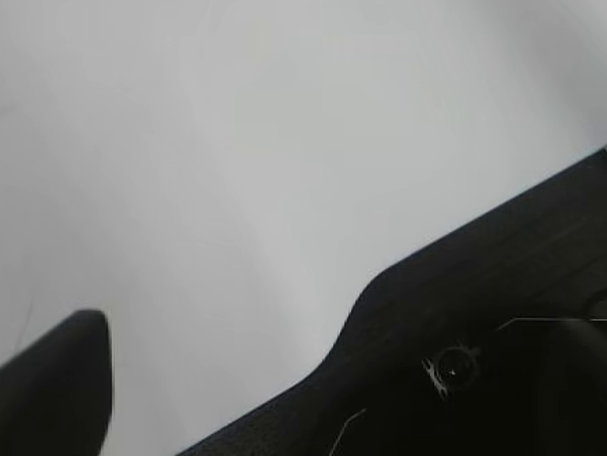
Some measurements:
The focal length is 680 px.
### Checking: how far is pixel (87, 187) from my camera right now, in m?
The depth is 0.306 metres.

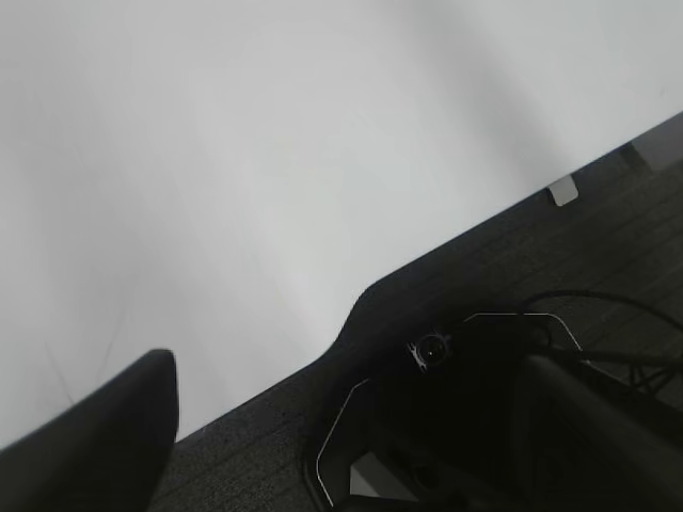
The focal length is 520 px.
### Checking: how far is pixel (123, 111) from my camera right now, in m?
The depth is 0.340 metres.

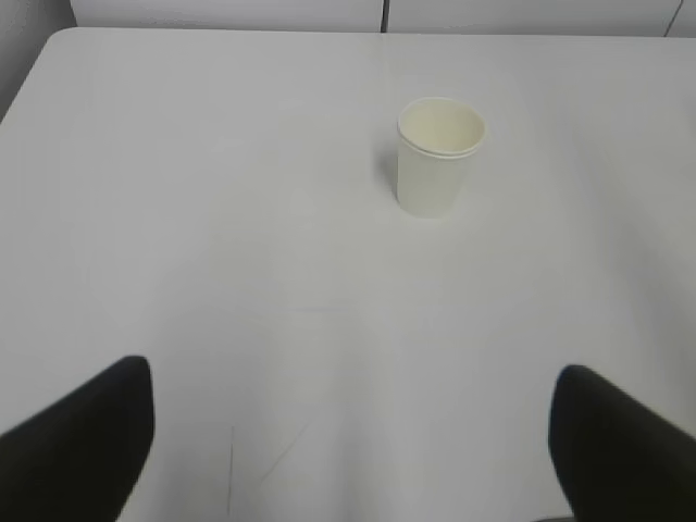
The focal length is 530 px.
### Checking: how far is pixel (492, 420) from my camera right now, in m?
The depth is 0.351 metres.

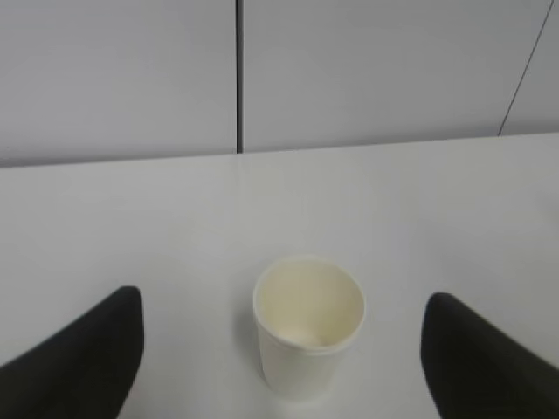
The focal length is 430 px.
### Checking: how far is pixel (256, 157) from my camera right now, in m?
The depth is 0.535 metres.

